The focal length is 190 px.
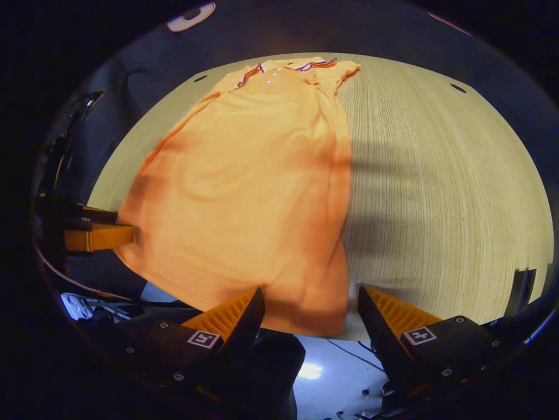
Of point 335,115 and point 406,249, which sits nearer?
point 406,249

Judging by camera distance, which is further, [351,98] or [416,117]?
[351,98]

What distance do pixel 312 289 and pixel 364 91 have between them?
0.330m

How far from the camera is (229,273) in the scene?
154 mm

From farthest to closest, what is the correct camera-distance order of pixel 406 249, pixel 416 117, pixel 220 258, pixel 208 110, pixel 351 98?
pixel 208 110, pixel 351 98, pixel 416 117, pixel 220 258, pixel 406 249

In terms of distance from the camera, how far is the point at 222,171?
198mm

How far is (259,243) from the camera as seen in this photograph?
0.157 m

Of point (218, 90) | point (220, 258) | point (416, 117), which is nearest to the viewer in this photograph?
point (220, 258)

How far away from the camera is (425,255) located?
0.120 meters

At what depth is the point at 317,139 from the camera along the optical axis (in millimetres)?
188

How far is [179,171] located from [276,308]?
0.694 ft

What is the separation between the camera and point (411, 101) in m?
0.201

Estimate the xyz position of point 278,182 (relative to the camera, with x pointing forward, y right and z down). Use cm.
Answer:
(17.4, -0.1, -2.9)

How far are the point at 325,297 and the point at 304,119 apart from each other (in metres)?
0.222

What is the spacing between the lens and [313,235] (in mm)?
149

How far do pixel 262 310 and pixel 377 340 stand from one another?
0.092m

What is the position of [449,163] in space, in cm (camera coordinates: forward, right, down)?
(14.4, 19.5, -6.5)

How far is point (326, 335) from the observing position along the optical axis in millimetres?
119

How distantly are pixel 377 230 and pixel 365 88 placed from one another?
28.0cm

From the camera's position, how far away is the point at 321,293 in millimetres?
131

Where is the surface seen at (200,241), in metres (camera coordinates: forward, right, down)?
(0.170, -0.078, 0.034)

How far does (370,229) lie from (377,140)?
119mm

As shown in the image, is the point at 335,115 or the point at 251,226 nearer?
the point at 251,226
